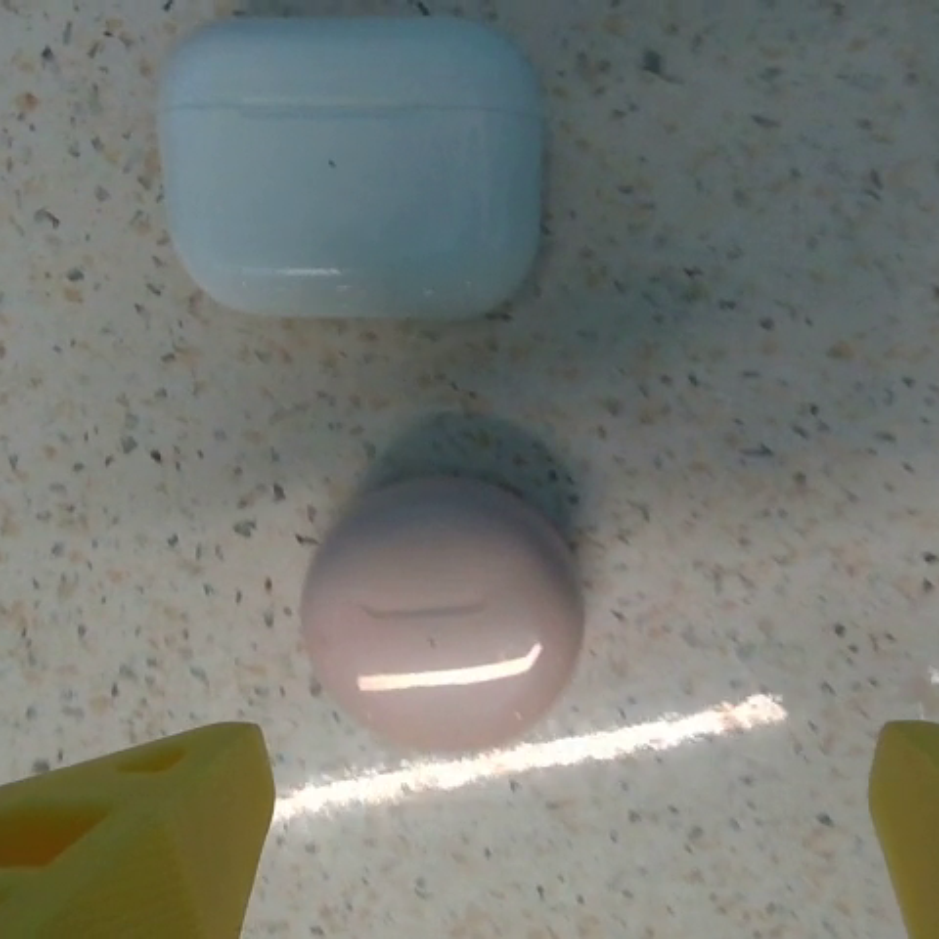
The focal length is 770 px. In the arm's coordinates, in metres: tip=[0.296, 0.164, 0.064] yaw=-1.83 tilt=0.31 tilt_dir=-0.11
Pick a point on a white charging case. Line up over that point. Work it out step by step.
White charging case: at (353, 161)
Spot straight below the gripper: (578, 650)
Offset right in the picture ~ -0.032 m
Offset up in the picture ~ 0.078 m
Picture right, in the arm's axes = (cos(yaw), sin(yaw)) = (cos(-1.83), sin(-1.83)) = (-0.256, -0.967)
Picture up, in the arm's axes = (-sin(yaw), cos(yaw)) = (0.967, -0.256)
Move = offset right * picture right + offset up * picture up = -0.032 * (-0.256, -0.967) + 0.078 * (0.967, -0.256) = (0.084, 0.011) m
Target = tip + move = (0.296, 0.164) + (0.084, 0.011) = (0.380, 0.175) m
Length of the move = sqrt(0.084**2 + 0.011**2) = 0.085 m
Lined up already (within 0.02 m)? 0.085 >= 0.02, so no
